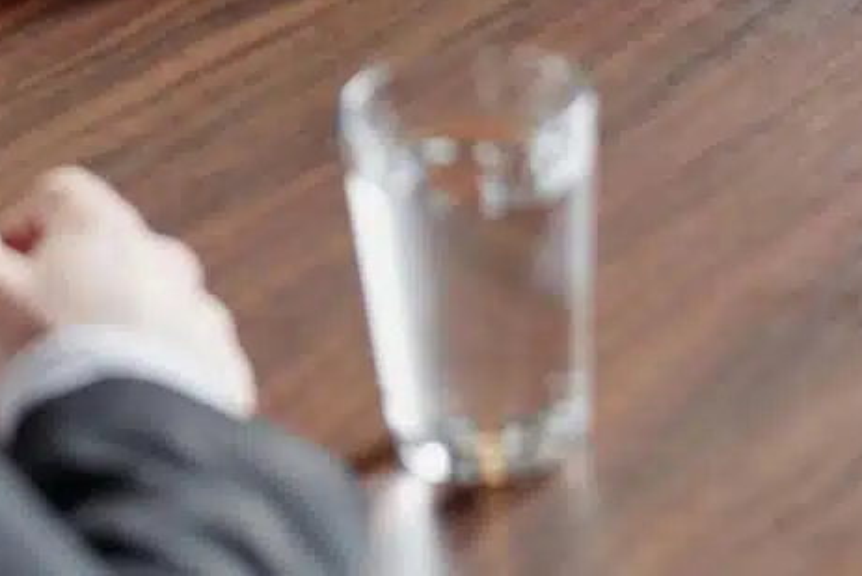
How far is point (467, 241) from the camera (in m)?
1.507
